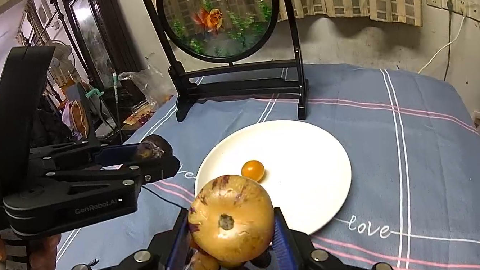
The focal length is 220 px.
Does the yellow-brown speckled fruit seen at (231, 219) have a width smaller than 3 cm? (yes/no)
no
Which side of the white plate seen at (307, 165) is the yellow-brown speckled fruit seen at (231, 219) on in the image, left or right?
left
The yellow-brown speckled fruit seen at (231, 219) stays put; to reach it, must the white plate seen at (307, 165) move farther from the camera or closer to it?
closer
